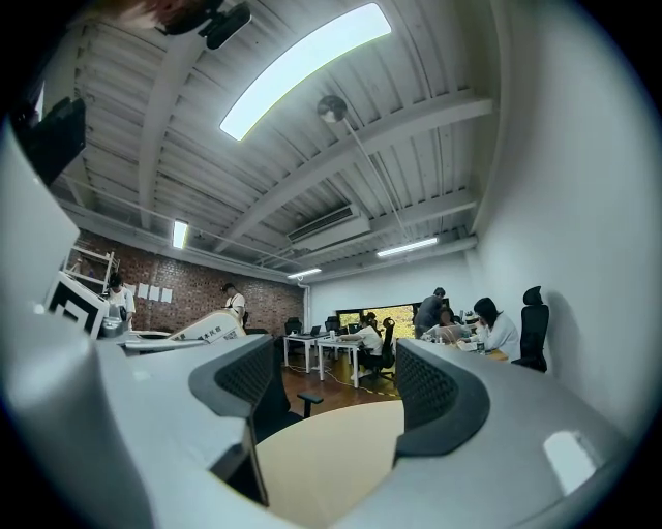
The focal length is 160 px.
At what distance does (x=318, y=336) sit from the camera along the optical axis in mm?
3310

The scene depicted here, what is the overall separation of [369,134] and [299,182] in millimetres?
888

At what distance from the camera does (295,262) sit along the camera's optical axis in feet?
13.64

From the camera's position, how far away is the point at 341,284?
497.0cm

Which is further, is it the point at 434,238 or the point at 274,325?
the point at 274,325

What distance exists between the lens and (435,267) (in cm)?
353.5

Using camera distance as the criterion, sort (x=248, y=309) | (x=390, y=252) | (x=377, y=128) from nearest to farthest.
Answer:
(x=377, y=128) → (x=390, y=252) → (x=248, y=309)

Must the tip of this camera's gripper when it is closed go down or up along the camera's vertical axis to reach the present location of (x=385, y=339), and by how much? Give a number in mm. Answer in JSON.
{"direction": "down", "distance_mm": 1171}

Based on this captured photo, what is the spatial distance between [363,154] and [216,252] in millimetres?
3731

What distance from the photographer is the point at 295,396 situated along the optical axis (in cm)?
179.6

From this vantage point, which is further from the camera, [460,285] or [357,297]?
[357,297]

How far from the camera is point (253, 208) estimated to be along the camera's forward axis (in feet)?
7.24

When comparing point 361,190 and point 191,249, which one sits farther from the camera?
point 191,249

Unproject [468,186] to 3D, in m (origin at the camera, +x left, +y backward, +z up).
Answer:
(-2.178, -1.919, 1.223)

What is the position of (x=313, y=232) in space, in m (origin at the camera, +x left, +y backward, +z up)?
(0.337, -2.653, 0.499)

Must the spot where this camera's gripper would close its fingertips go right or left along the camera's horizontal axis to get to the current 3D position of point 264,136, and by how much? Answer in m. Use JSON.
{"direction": "left", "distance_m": 0.719}

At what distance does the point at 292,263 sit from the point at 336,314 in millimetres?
2198

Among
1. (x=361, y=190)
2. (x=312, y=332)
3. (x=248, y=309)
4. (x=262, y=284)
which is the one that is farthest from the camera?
(x=262, y=284)

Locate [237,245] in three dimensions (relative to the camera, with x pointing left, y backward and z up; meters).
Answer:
(2.288, -3.373, 0.392)

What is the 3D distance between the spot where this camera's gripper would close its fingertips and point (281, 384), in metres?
1.36

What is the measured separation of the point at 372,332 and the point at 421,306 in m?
1.12

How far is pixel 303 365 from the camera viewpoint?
3.17m

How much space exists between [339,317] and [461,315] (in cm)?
346.0

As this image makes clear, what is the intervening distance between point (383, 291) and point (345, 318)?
1.50 meters

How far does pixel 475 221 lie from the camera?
2207mm

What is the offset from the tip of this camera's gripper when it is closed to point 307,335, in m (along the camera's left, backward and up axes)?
(0.598, -3.342, -1.677)

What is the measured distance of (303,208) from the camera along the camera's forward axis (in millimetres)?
2486
